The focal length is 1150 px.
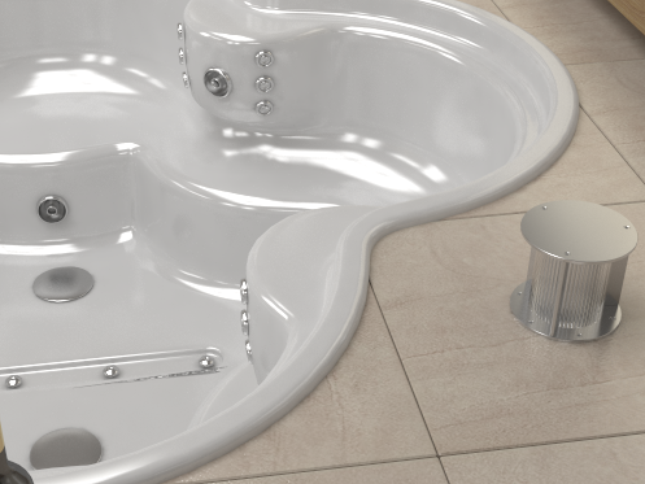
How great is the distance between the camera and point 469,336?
156cm

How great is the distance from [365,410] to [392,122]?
129 cm

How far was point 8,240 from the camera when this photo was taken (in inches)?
111

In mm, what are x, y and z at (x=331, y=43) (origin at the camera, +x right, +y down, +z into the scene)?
(19, -440, 2570)

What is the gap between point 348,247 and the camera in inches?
66.8

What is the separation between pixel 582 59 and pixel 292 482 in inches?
50.5

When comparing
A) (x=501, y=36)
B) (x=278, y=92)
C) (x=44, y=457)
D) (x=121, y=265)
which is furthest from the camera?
(x=121, y=265)

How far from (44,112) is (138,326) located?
69 cm

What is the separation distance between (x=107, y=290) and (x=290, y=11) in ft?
2.55

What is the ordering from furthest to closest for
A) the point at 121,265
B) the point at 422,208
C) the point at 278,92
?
the point at 121,265 → the point at 278,92 → the point at 422,208

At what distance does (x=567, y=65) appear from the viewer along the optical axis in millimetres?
2274

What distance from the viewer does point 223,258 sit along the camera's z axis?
2.68 metres

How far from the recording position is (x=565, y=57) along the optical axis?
2.31 metres

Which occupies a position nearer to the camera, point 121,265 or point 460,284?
point 460,284

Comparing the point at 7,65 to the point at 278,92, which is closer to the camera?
the point at 278,92

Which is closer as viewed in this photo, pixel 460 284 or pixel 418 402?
pixel 418 402

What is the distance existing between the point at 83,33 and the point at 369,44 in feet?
2.80

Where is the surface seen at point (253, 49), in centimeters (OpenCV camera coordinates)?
(-15, -42, 250)

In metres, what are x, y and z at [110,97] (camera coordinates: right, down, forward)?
(-0.55, -0.38, 2.98)

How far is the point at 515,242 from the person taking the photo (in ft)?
5.76

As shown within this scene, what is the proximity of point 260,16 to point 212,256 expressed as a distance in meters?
0.56

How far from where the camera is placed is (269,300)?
1.71 m

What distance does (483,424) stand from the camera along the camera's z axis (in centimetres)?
142
